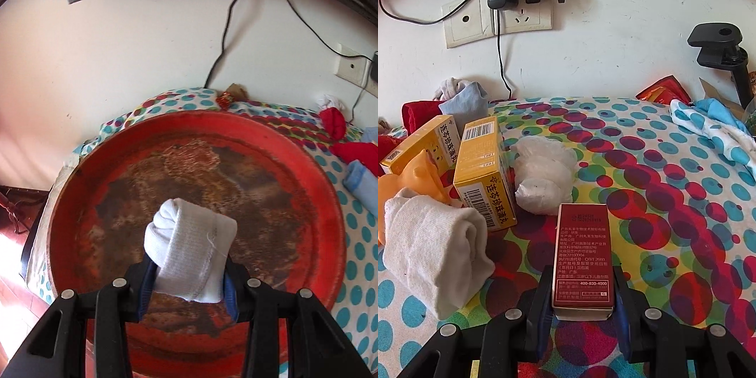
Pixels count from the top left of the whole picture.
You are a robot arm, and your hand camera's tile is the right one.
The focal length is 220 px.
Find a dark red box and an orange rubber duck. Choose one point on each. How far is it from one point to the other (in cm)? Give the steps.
Dark red box: at (583, 257), depth ≈ 10.4 cm
Orange rubber duck: at (404, 182), depth ≈ 12.0 cm
Difference across the image ≈ 13.8 cm
Depth difference = 12.0 - 10.4 = 1.6 cm
Total distance = √(difference across the image² + depth difference²) = √(13.8² + 1.6²) = 13.9 cm
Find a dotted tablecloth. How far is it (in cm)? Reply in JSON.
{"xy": [707, 242], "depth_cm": 14.5}
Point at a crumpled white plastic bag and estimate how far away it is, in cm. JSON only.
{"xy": [543, 178], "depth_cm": 13.5}
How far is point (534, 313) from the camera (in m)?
0.078
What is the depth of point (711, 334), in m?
0.061
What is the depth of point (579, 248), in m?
0.107
